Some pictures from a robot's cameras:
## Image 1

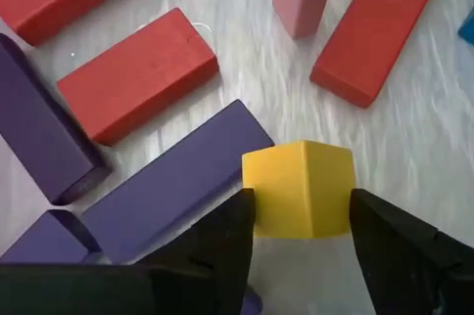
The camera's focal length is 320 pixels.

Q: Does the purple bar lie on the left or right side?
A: left
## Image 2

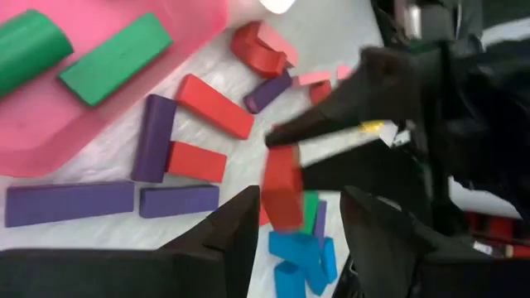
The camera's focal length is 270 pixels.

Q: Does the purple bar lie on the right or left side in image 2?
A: left
